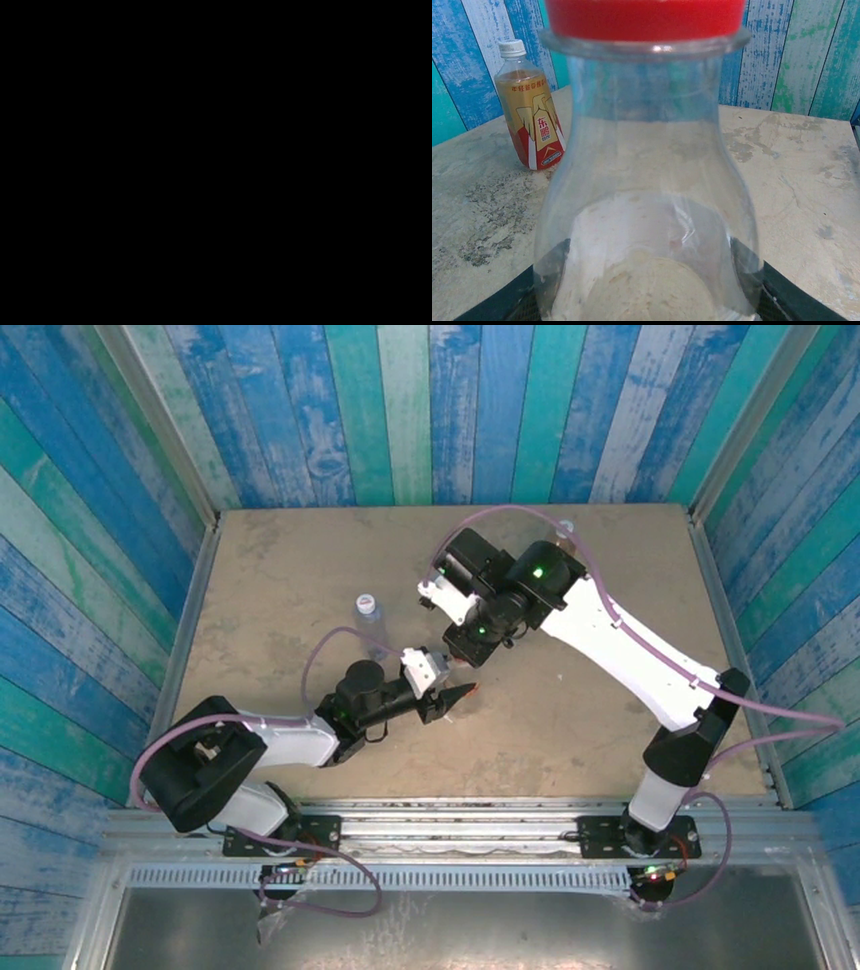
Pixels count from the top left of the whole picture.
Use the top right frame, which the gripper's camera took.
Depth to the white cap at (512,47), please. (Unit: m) It's roughly 0.329 m from the lens.
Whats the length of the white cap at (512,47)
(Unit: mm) About 29 mm, I think.
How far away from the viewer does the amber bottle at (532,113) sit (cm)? Somewhere near 36.1 cm.
